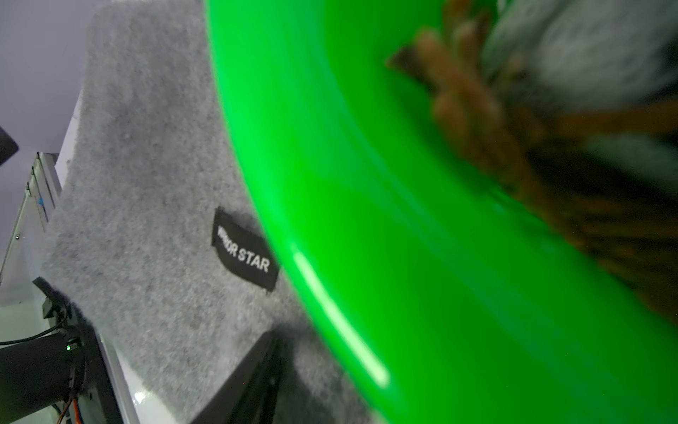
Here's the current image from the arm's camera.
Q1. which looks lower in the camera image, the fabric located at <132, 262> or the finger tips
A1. The finger tips are lower in the camera image.

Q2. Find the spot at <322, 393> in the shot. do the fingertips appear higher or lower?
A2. In the shot, the fingertips appear higher than the spot at <322, 393>.

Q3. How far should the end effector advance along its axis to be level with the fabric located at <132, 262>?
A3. Close to 1.7 inches.

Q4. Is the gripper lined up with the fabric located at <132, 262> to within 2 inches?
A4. No.

